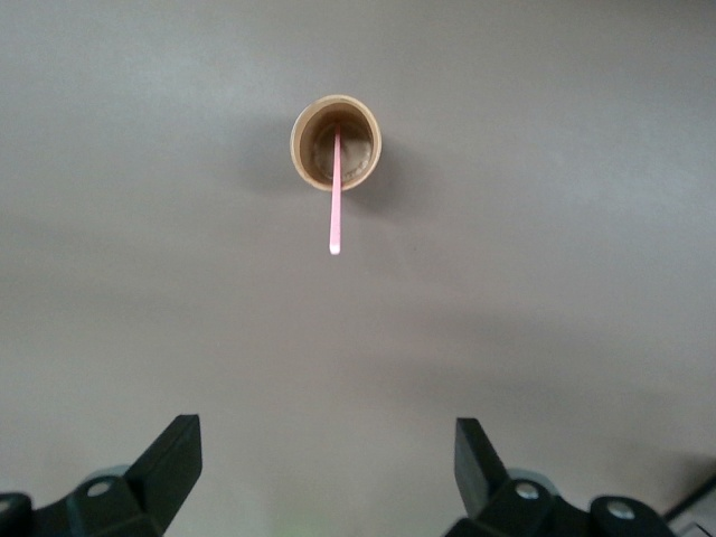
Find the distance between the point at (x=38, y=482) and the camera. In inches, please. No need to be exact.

23in

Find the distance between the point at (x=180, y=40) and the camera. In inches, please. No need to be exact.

19in

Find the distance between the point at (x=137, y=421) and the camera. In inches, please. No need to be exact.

23in

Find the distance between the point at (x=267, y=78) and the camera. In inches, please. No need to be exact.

19in

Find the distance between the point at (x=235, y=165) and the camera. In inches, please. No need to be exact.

20in

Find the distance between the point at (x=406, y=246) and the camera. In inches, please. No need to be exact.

21in

